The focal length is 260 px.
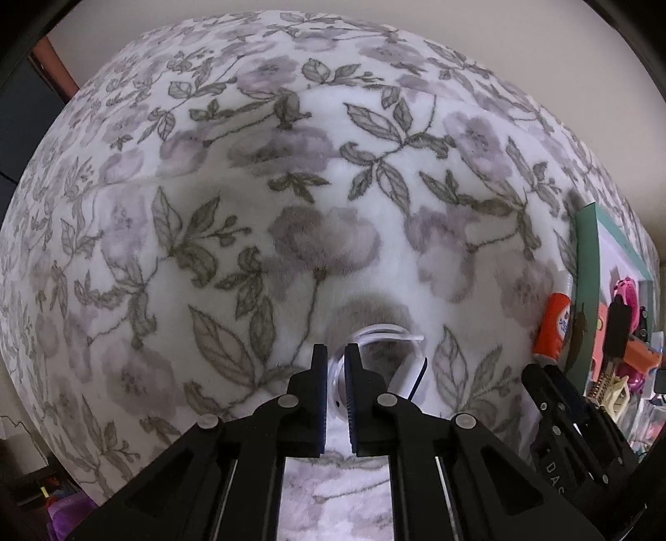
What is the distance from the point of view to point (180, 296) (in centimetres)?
14.1

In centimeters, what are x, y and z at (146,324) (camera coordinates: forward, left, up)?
(13.6, 12.3, -2.6)

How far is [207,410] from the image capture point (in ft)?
0.429

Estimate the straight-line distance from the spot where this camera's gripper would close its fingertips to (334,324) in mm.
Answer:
18

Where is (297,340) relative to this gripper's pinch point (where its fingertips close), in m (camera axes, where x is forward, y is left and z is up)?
(0.010, 0.019, 0.004)

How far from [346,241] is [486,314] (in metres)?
0.103

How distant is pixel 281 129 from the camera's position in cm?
16.1

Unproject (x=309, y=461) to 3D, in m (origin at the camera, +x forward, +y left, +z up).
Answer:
(0.129, 0.013, -0.107)

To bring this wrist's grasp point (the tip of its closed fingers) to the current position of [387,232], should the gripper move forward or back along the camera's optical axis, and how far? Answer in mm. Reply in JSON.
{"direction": "forward", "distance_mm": 21}

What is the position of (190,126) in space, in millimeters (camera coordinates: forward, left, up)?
(162, 121, 135)

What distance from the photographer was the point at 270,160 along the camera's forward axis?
0.508ft

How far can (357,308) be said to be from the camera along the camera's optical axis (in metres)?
0.144

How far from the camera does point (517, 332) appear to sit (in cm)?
14.5

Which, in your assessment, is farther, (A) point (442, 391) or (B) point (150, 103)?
(B) point (150, 103)

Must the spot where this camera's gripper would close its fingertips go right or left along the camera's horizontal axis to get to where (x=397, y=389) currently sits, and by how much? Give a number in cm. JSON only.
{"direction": "right", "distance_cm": 3.7}

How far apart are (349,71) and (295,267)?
193 millimetres

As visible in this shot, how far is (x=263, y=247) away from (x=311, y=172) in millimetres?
59

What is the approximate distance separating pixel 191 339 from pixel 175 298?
0.093 ft

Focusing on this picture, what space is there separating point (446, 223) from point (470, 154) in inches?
2.94

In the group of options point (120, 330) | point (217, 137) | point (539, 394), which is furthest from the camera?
point (217, 137)

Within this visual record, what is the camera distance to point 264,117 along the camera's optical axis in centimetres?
16.2

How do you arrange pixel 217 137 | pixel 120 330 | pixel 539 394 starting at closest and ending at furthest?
pixel 539 394
pixel 120 330
pixel 217 137

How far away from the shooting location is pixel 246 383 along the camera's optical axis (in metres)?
0.135

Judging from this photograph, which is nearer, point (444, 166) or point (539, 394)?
point (539, 394)

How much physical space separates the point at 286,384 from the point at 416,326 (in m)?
0.082

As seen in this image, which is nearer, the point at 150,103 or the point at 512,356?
the point at 512,356

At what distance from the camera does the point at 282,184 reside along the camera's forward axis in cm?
15.3
